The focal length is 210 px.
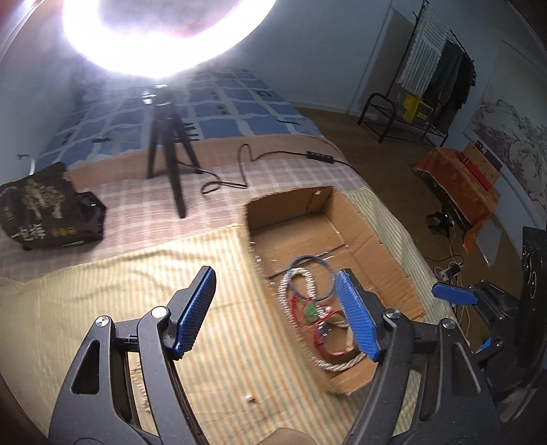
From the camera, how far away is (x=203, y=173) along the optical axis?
15.36 inches

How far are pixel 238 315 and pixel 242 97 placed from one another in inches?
31.70

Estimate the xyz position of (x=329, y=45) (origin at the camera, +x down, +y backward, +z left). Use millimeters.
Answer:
(-1407, -1271, -459)

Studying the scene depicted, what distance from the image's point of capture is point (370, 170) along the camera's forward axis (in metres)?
1.231

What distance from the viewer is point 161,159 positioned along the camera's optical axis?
393 mm

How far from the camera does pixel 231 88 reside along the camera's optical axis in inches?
32.61

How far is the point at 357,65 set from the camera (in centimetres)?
148.9

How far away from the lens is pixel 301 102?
5.516 feet

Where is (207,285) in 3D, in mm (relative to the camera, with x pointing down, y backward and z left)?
(36, -101, 34)

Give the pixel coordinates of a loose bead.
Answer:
(249, 398)

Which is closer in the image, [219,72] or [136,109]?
[136,109]

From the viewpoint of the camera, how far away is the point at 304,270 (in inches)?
11.21

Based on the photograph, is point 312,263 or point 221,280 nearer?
point 221,280

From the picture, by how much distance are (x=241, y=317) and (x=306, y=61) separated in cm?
180.9

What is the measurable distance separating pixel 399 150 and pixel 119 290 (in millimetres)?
2111

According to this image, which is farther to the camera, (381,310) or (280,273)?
(280,273)

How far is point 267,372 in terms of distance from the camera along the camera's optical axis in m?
0.195

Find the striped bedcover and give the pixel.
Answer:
(102,308)

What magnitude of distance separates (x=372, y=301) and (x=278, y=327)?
0.607 feet
